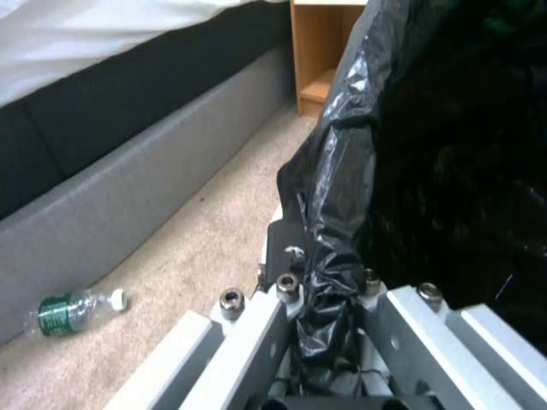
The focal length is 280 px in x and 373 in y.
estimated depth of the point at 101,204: 55.9 cm
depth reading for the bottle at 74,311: 50.8 cm
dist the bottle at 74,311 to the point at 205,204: 32.6 cm
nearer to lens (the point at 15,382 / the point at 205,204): the point at 15,382
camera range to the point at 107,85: 51.7 cm
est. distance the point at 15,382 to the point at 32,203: 24.0 cm
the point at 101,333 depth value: 52.0 cm
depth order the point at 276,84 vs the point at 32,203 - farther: the point at 276,84
